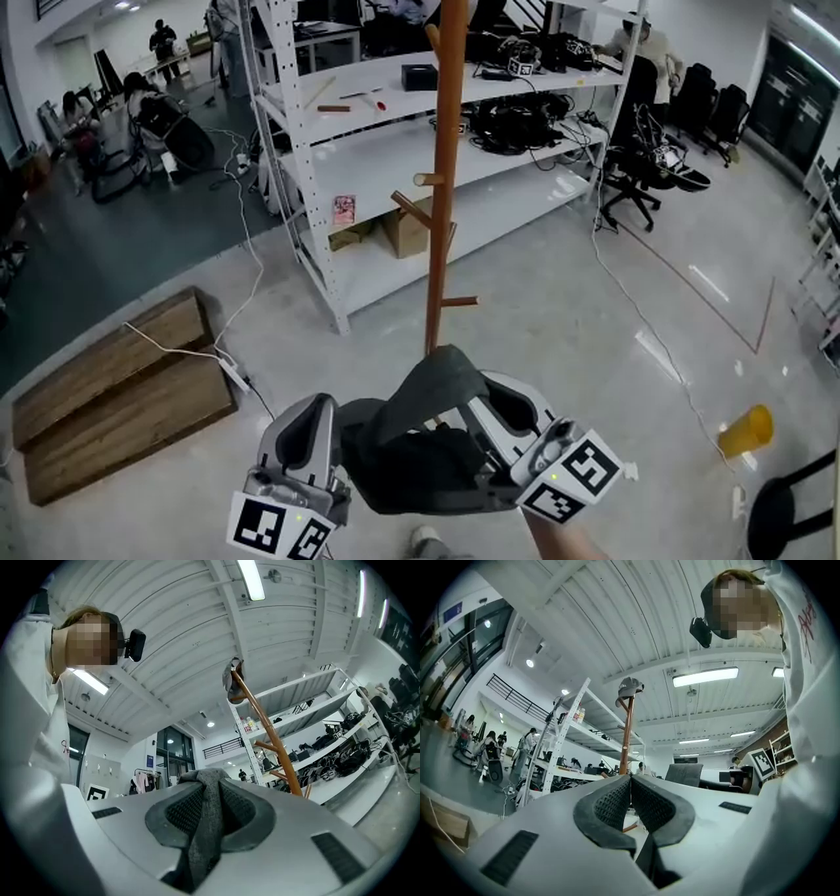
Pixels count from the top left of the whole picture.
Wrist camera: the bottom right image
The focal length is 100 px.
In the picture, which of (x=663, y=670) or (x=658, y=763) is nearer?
(x=663, y=670)

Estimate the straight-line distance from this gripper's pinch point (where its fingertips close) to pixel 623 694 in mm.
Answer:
482

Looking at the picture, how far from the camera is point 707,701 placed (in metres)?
2.203

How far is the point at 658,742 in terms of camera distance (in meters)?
4.787

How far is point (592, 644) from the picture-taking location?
1357 mm

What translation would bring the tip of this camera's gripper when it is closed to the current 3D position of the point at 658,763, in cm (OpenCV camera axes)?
(148.3, 179.3, 475.6)

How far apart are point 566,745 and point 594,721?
5.351 m

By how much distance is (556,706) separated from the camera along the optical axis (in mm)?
1130

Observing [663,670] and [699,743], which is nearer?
[663,670]

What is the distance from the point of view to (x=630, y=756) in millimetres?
1858

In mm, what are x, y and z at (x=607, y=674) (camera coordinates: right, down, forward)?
(-457, -1132, 1907)

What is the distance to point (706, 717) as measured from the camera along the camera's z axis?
2.565 meters

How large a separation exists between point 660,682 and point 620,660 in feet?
3.052

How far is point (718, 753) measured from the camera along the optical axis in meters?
4.447

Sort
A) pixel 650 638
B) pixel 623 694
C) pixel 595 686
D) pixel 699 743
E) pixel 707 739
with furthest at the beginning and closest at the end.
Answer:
pixel 699 743 > pixel 707 739 > pixel 595 686 > pixel 650 638 > pixel 623 694

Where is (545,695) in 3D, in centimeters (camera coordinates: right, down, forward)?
(-422.4, -160.4, 392.4)

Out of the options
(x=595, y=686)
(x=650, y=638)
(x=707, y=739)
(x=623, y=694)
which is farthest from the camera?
(x=707, y=739)

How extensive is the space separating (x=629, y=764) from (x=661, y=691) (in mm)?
1976

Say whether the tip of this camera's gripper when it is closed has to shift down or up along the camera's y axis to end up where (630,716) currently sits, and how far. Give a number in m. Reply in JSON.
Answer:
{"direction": "up", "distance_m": 0.114}

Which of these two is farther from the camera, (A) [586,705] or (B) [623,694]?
(A) [586,705]

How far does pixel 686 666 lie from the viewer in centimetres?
151.9

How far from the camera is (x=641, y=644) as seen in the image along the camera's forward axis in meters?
1.334

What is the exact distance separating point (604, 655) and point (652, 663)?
2.921 ft

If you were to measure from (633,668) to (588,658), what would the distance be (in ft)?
2.946

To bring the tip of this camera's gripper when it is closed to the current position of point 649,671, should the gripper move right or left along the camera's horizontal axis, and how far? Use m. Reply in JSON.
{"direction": "right", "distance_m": 0.332}

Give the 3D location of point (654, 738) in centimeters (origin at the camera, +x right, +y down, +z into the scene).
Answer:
(116.6, 51.2, 468.3)

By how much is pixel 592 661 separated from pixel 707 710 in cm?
328.7
